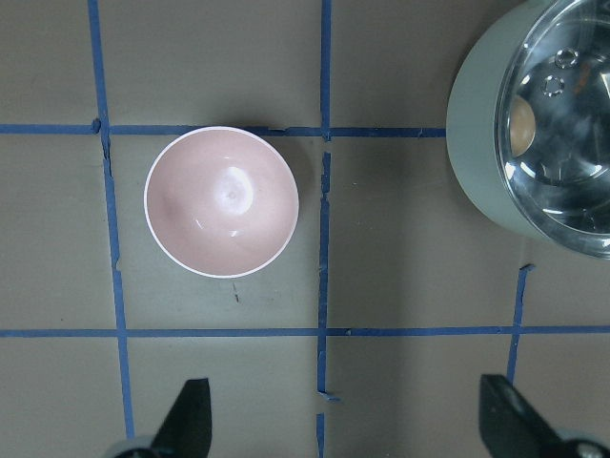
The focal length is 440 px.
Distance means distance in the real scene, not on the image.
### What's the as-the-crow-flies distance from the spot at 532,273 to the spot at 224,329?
Approx. 37.7 cm

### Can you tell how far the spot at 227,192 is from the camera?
Approx. 48.8 cm

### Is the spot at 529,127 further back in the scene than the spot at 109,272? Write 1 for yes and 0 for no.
0

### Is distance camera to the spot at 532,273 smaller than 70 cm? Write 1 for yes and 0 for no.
1

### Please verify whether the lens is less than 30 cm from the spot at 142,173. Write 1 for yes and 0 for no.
0

